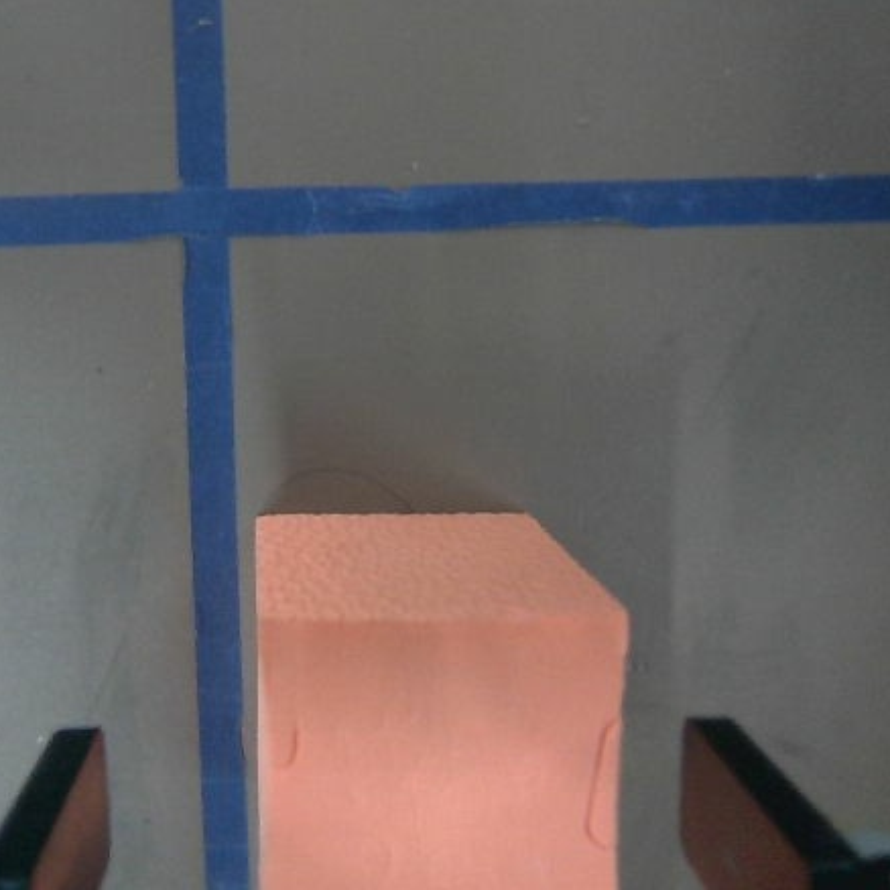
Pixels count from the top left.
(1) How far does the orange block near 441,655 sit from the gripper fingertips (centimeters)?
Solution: 2.5 centimeters
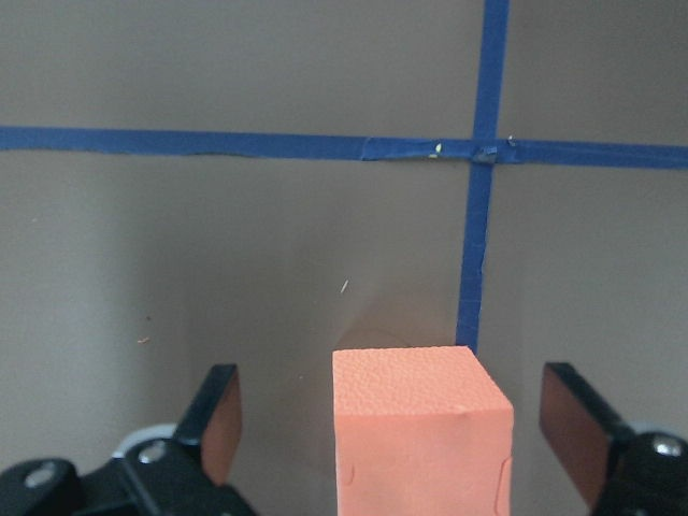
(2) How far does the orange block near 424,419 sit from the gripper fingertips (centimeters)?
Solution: 1.9 centimeters
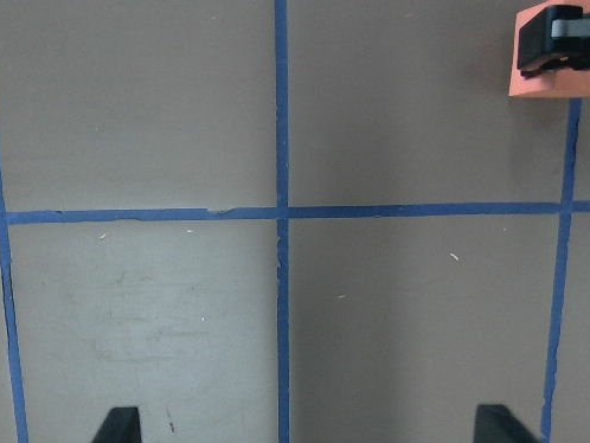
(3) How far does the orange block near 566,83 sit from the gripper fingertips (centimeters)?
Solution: 35.6 centimeters
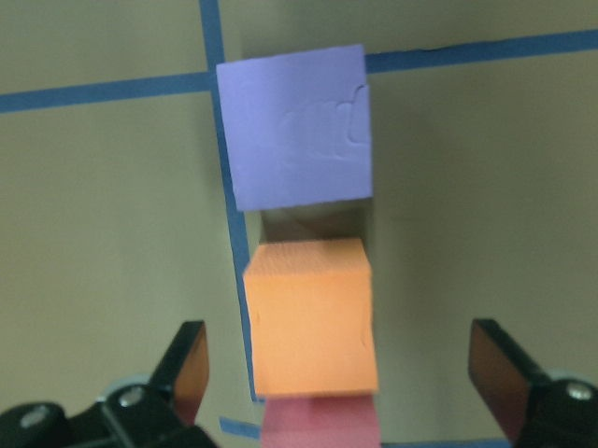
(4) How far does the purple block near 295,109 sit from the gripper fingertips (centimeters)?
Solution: 8.8 centimeters
